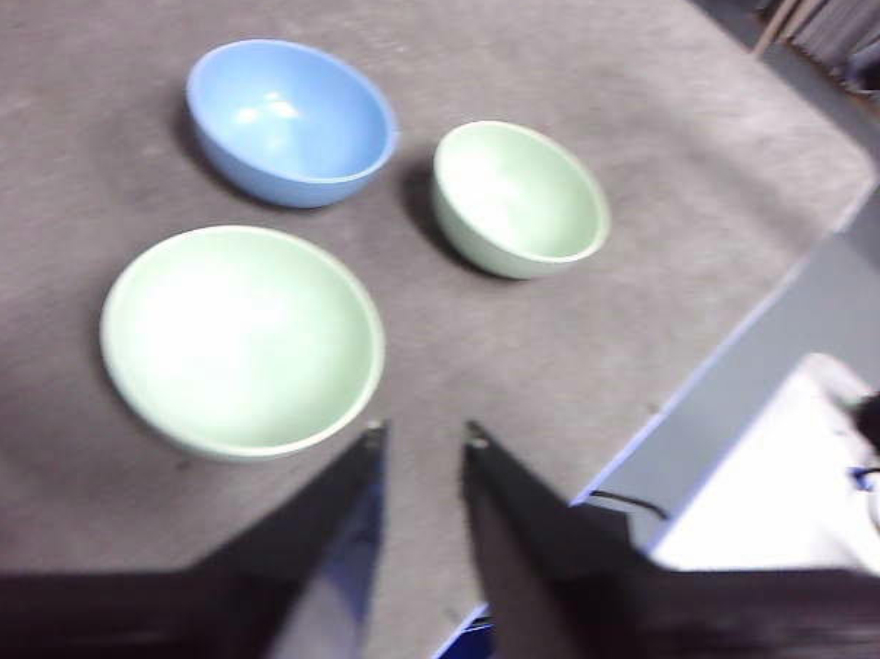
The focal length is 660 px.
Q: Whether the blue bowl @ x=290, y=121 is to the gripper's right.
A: No
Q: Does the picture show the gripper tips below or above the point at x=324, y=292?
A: Below
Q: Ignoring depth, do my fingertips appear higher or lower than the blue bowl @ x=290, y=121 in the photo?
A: Lower
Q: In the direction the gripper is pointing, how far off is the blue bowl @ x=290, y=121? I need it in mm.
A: 403 mm
